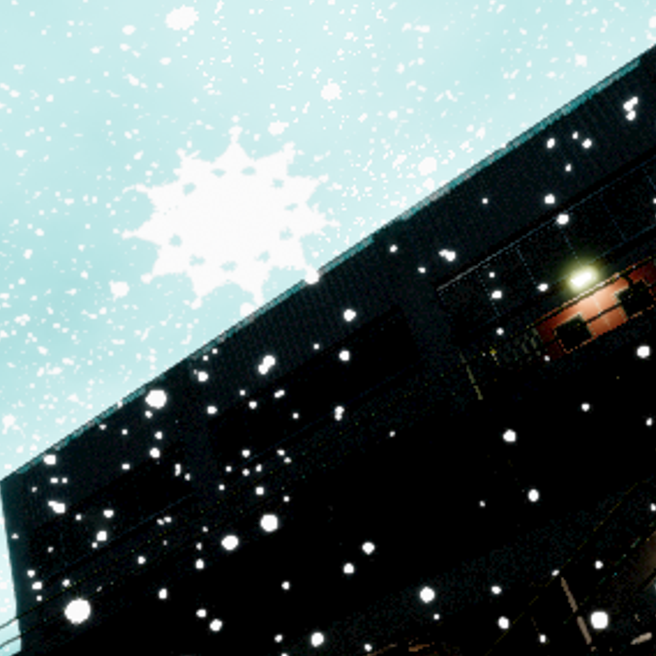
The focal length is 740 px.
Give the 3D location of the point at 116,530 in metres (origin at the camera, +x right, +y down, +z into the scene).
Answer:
(-6.60, 6.43, 23.27)

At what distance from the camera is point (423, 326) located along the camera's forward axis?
63.0 feet

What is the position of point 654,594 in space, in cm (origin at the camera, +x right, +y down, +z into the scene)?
(364, 297, 769)

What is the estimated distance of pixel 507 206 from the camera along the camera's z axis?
19256 millimetres

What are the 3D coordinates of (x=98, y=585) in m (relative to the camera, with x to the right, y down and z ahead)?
(-7.09, 8.05, 22.81)

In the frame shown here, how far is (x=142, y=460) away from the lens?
23.4m

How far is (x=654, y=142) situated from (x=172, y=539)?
666 inches

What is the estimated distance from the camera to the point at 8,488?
26.1 metres

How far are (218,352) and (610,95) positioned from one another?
1306 centimetres

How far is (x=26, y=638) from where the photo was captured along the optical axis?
2347 cm

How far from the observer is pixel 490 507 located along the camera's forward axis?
54.8 feet

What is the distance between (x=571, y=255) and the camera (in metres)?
18.0

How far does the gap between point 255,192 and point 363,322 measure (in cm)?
1982

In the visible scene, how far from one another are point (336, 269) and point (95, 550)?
11652 millimetres

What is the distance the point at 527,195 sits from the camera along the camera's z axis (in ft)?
62.5

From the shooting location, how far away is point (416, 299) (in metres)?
19.6
